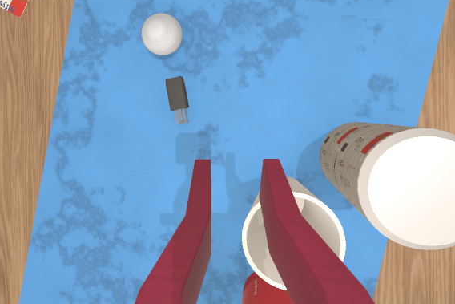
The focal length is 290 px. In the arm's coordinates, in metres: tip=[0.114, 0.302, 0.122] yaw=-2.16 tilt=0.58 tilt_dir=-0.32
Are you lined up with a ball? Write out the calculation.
Ball: at (162, 34)
Where the gripper would land: (251, 142)
Error right in the picture ≈ -0.080 m
Error up in the picture ≈ 0.103 m
Picture right, in the arm's axes = (cos(yaw), sin(yaw)) = (cos(-2.16), sin(-2.16)) = (-0.556, -0.831)
Picture up, in the arm's axes = (-sin(yaw), cos(yaw)) = (0.831, -0.556)
Move = error right * picture right + error up * picture up = -0.080 * (-0.556, -0.831) + 0.103 * (0.831, -0.556) = (0.130, 0.009) m
New position = tip + move = (0.114, 0.302) + (0.130, 0.009) = (0.244, 0.311) m
Length of the move = sqrt(0.130^2 + 0.009^2) = 0.130 m
Lined up (within 0.02 m)? 0.130 >= 0.02, so no
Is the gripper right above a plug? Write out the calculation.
Plug: at (178, 99)
Where the gripper would land: (251, 142)
Error right in the picture ≈ -0.072 m
Error up in the picture ≈ 0.045 m
Picture right, in the arm's axes = (cos(yaw), sin(yaw)) = (cos(-2.16), sin(-2.16)) = (-0.556, -0.831)
Picture up, in the arm's axes = (-sin(yaw), cos(yaw)) = (0.831, -0.556)
Move = error right * picture right + error up * picture up = -0.072 * (-0.556, -0.831) + 0.045 * (0.831, -0.556) = (0.077, 0.035) m
New position = tip + move = (0.114, 0.302) + (0.077, 0.035) = (0.191, 0.337) m
Length of the move = sqrt(0.077^2 + 0.035^2) = 0.085 m
Lined up (within 0.02 m)? 0.085 >= 0.02, so no
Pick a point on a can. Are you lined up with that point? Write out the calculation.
Can: at (411, 181)
Where the gripper would land: (251, 142)
Error right in the picture ≈ 0.089 m
Error up in the picture ≈ -0.008 m
Picture right, in the arm's axes = (cos(yaw), sin(yaw)) = (cos(-2.16), sin(-2.16)) = (-0.556, -0.831)
Picture up, in the arm's axes = (-sin(yaw), cos(yaw)) = (0.831, -0.556)
Move = error right * picture right + error up * picture up = 0.089 * (-0.556, -0.831) + (-0.008) * (0.831, -0.556) = (-0.056, -0.070) m
New position = tip + move = (0.114, 0.302) + (-0.056, -0.070) = (0.058, 0.232) m
Length of the move = sqrt((-0.056)^2 + (-0.070)^2) = 0.090 m
Lined up (within 0.02 m)? 0.090 >= 0.02, so no
